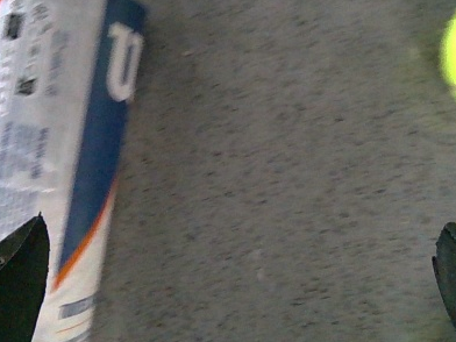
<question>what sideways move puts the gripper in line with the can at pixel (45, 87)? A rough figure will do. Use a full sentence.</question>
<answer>Measured left/right from the fingertips, the can sits 7 centimeters to the left.</answer>
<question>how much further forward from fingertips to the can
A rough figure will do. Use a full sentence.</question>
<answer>The along-axis distance from the fingertips to the can works out to 9 centimeters.</answer>
